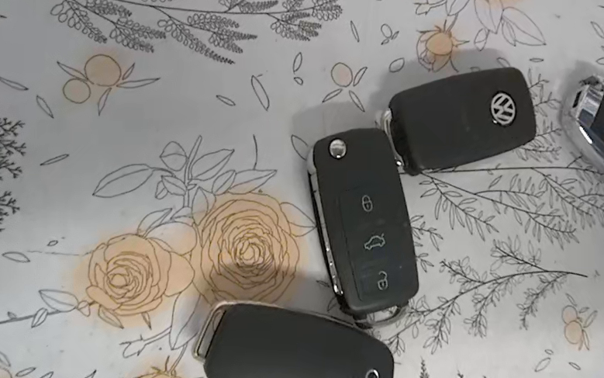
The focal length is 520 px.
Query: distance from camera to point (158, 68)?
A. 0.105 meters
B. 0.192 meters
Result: B
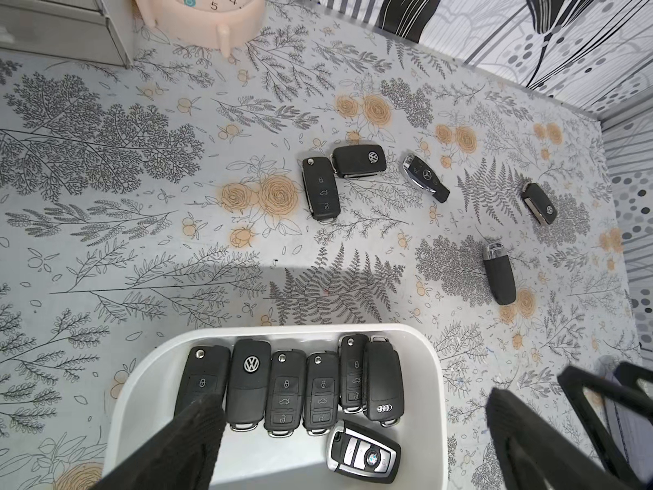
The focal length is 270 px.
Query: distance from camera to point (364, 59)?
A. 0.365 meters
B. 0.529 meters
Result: A
